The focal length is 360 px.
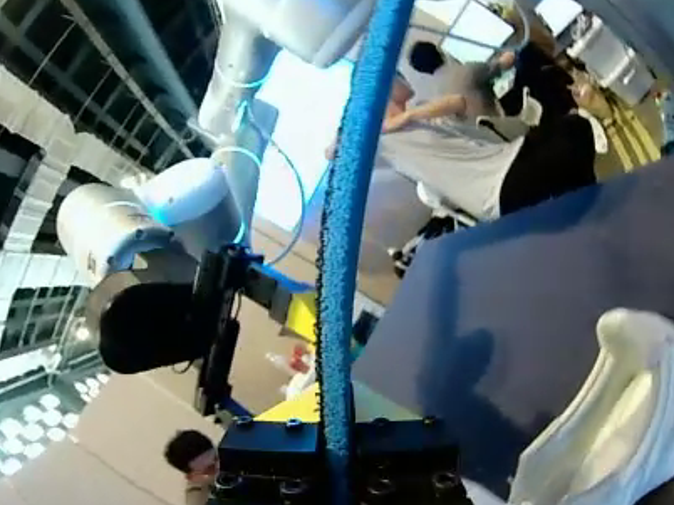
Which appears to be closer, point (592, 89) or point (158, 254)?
point (158, 254)

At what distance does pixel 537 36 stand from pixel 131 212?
251.4 centimetres

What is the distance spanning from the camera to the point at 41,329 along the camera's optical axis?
4.498 m

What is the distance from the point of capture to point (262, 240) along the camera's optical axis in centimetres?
233.3

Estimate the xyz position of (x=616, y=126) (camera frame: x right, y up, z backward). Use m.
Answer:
(1.509, 0.675, -1.386)

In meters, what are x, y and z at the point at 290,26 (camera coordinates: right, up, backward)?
(-0.051, 0.250, -0.333)

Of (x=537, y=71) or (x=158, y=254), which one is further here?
(x=537, y=71)

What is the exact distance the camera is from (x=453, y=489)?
64mm

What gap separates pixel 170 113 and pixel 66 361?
17.278 feet

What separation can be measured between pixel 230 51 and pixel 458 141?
1.164 metres

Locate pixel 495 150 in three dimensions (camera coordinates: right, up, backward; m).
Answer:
(0.645, 0.415, -1.301)

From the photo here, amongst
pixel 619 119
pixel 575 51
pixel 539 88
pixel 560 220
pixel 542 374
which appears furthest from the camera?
pixel 539 88

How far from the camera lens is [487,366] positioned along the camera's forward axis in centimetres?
44.2

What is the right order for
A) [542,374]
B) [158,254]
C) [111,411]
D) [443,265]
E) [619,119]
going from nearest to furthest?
[158,254]
[542,374]
[443,265]
[619,119]
[111,411]

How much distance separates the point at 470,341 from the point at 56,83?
511.8 cm

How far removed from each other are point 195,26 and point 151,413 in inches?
215.18

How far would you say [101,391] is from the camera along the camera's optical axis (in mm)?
2087

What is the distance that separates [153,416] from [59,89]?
413.7cm

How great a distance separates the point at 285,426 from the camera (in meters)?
0.080

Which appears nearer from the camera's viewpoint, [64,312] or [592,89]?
[592,89]

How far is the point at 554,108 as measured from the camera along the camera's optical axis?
5.646ft

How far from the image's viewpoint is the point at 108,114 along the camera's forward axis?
14.259ft

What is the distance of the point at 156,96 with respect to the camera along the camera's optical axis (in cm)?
503.4
